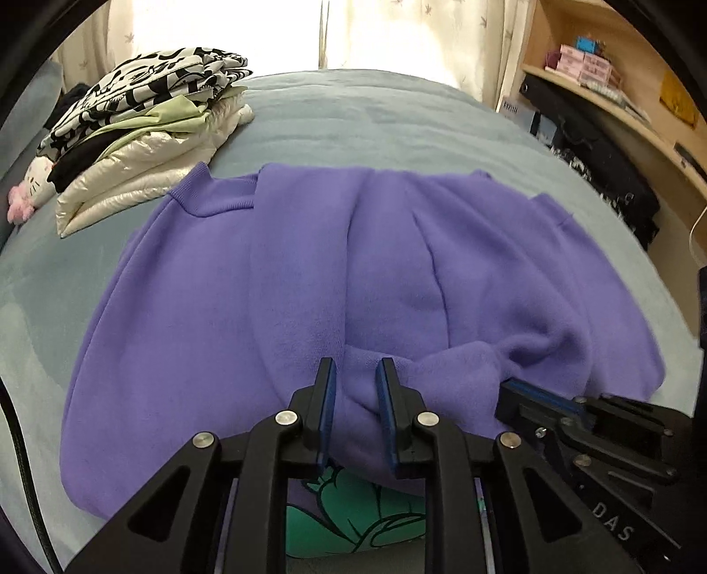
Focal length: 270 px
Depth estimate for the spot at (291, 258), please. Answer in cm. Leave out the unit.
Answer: 14.4
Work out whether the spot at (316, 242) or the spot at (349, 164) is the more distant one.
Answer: spot at (349, 164)
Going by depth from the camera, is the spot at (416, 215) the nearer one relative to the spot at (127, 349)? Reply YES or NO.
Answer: NO
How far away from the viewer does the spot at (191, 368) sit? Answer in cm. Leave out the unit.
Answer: 12.2
